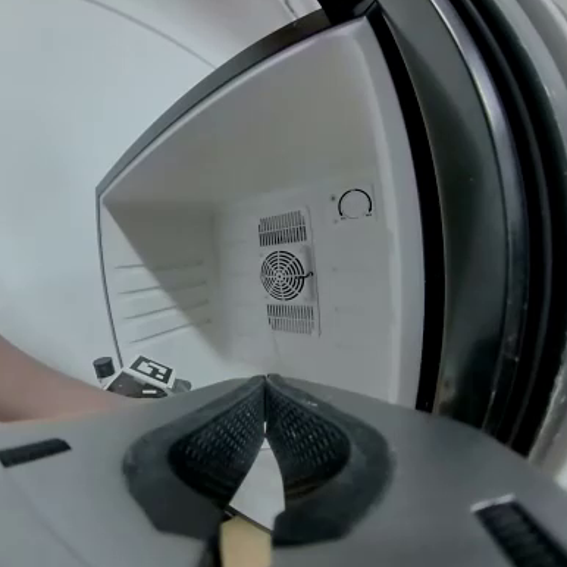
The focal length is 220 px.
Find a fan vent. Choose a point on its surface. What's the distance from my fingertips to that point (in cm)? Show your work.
Where the fingertips would meet: at (257, 366), depth: about 10.7 cm
Fan vent: at (284, 273), depth: about 34.1 cm
Forward = object depth - fingertip depth = 34.1 - 10.7 = 23.4 cm
Right of the fingertips: about 2.7 cm
Down from the fingertips: about -3.5 cm
Straight-line distance = sqrt(forward^2 + right^2 + down^2) = sqrt(23.4^2 + 2.7^2 + (-3.5)^2) = 23.8 cm
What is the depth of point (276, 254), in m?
0.344
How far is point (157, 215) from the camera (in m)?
0.335
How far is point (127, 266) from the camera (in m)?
0.299
